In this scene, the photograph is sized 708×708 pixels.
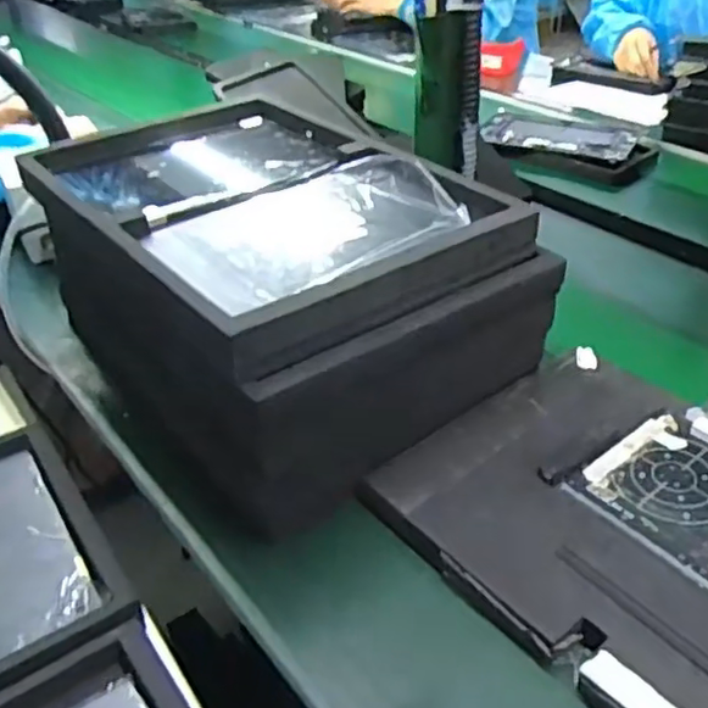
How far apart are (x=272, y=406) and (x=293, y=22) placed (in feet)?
5.709

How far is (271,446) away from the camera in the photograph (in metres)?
0.504

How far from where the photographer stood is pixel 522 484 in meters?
0.560

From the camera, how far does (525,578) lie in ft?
1.630

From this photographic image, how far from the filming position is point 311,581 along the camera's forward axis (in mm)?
532

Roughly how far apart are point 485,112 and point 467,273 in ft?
2.679

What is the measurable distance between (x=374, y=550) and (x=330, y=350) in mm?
147

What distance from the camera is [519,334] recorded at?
2.063ft

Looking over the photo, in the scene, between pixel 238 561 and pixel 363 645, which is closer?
pixel 363 645

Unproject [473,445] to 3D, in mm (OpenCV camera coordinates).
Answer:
(95, 73, 602)

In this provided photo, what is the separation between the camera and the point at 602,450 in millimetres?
582

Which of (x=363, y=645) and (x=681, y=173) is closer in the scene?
(x=363, y=645)

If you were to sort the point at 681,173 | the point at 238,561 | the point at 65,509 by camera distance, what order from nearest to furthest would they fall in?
the point at 238,561 → the point at 65,509 → the point at 681,173

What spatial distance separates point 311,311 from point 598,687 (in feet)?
0.943

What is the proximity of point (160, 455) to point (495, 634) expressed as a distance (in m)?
0.318

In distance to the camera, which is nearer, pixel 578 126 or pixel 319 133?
pixel 319 133

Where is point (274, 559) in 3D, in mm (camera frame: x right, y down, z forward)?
(-57, 147, 545)

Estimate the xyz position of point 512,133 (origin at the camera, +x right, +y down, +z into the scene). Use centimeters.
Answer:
(26.2, -36.4, 123.7)

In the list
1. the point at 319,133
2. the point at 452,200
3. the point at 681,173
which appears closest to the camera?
the point at 452,200

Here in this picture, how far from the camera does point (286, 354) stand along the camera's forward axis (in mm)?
503

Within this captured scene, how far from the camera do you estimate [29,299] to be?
2.799 ft

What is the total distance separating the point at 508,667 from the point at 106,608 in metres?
0.327

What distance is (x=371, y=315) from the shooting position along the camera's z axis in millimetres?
538
